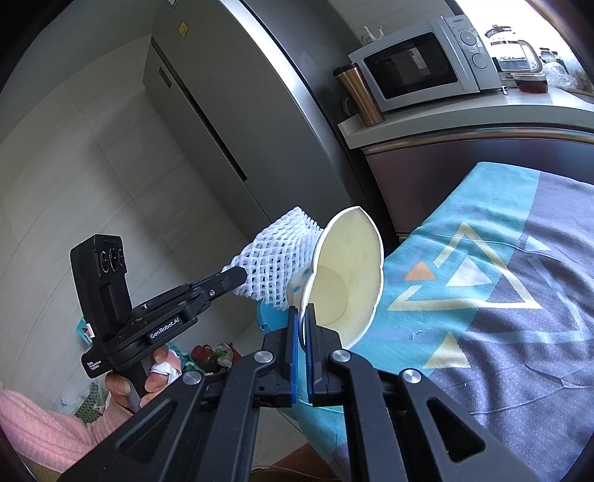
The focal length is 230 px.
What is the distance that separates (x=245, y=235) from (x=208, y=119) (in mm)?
814

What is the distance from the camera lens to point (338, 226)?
0.147 metres

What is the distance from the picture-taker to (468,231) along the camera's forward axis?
0.683 ft

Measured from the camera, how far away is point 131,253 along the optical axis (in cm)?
102.9

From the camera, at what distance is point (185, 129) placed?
3.132 ft

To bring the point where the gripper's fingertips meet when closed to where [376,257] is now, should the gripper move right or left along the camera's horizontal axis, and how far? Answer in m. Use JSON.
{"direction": "right", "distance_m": 0.054}

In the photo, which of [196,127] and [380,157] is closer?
[380,157]

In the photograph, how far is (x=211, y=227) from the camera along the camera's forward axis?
1321 mm

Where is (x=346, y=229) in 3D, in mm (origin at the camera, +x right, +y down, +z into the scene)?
(32, -19, 151)

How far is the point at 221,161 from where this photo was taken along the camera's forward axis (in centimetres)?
97.5

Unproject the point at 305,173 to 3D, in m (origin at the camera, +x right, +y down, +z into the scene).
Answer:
(0.021, -0.267, 0.694)

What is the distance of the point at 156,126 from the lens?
1.012 metres

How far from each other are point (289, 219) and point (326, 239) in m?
0.093

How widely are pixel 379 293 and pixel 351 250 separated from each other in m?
0.036

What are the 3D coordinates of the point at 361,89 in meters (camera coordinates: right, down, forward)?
(0.180, -0.476, 0.503)

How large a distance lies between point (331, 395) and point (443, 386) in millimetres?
121

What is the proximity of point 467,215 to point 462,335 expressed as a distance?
16.5 cm

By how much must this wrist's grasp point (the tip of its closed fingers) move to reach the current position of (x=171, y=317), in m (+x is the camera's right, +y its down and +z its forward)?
(-0.098, 0.010, 0.021)

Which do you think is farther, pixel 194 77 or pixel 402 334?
pixel 194 77

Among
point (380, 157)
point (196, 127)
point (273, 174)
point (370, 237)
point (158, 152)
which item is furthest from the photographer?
point (158, 152)

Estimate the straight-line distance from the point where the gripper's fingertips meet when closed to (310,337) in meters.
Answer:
0.036

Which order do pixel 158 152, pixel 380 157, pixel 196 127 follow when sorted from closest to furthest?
pixel 380 157 < pixel 196 127 < pixel 158 152

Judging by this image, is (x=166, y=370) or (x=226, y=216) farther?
(x=226, y=216)

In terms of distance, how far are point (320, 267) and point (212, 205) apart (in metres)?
1.309

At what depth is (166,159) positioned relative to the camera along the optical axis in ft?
3.584

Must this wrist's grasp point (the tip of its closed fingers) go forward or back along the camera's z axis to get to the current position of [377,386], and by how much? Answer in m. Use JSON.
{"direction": "back", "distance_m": 0.068}

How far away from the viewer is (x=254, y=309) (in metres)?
1.572
